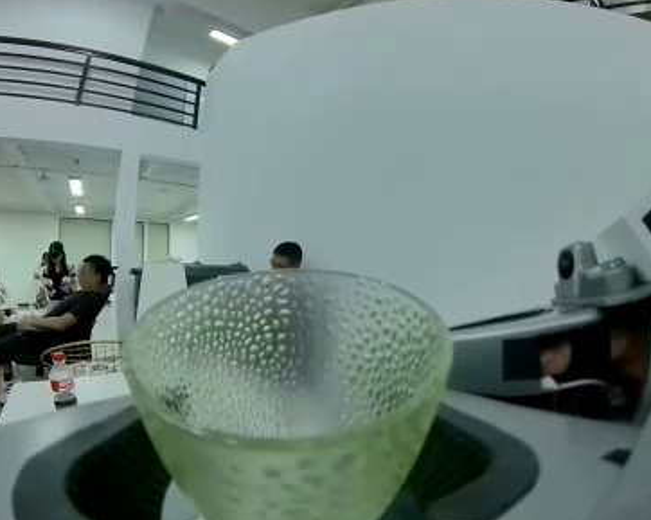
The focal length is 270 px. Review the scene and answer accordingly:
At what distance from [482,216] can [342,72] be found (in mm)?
1267

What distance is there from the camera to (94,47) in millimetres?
2074

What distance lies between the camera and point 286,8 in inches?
155.32

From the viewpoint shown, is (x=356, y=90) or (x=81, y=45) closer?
(x=356, y=90)

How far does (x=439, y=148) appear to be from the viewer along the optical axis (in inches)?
48.60

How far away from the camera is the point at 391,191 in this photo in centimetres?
141.2

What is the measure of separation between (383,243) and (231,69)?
9.078 ft

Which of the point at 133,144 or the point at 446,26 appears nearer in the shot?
the point at 446,26

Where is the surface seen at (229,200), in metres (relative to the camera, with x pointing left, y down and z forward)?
(0.931, -0.586, 2.511)

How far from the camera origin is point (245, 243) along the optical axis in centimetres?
230.0

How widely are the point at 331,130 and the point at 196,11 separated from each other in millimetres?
3678

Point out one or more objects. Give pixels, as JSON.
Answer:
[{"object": "cup", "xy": [290, 396]}]

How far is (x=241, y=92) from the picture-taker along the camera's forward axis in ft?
7.957

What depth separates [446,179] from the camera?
122.0 centimetres

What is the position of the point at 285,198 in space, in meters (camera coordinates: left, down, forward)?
(0.292, -0.453, 1.960)

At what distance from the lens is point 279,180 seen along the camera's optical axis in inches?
78.59

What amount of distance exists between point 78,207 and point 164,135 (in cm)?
353.9

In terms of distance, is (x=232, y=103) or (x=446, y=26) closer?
(x=446, y=26)
